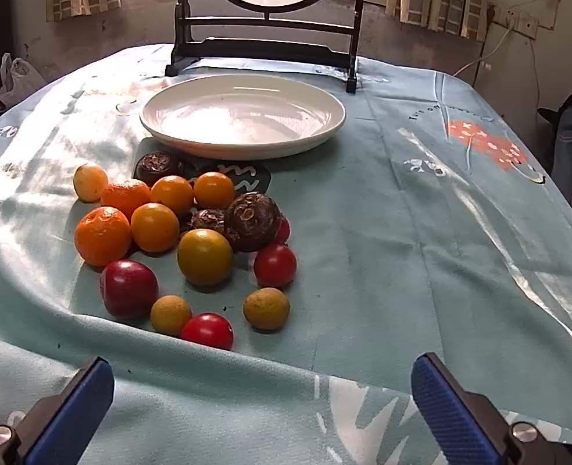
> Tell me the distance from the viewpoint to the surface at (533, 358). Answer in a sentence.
From where the picture was taken, the surface at (533, 358) is about 8.0 in away.
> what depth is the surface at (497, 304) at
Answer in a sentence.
The camera is separated from the surface at (497, 304) by 9.3 in.
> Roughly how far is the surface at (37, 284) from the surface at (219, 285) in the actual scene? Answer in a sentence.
The distance separating the surface at (37, 284) and the surface at (219, 285) is roughly 5.7 in.
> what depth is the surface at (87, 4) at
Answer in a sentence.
The distance between the lens and the surface at (87, 4) is 39.4 in.
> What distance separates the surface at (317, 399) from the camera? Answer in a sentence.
Along the camera's viewing axis, the surface at (317, 399) is 6.5 in out.
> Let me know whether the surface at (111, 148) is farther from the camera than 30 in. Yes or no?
No
